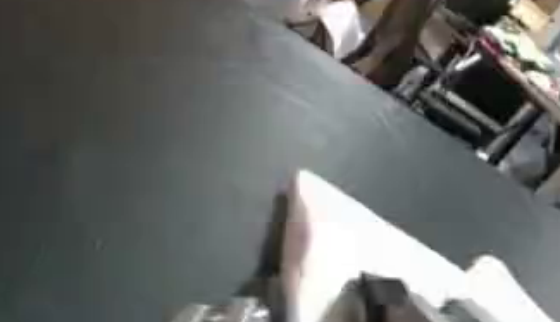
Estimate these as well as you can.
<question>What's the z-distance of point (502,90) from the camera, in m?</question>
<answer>3.82 m</answer>
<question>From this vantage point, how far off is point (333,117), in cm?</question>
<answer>46 cm</answer>
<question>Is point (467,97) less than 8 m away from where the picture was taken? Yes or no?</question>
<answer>Yes</answer>
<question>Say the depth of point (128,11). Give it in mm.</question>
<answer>402 mm</answer>
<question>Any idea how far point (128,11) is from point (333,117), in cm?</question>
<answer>18 cm</answer>
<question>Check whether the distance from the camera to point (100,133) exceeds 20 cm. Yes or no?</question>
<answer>Yes</answer>
